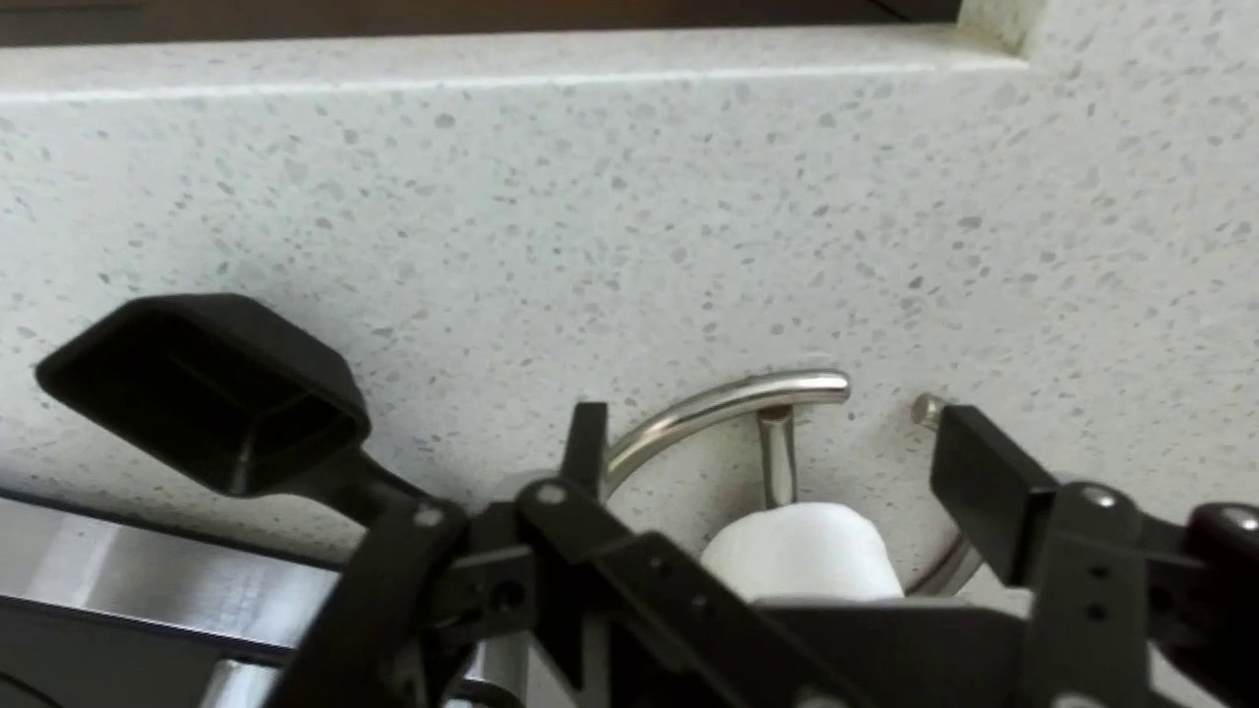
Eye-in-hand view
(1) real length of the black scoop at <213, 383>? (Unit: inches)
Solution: 2.9 inches.
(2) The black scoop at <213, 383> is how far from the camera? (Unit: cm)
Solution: 17.4 centimetres.
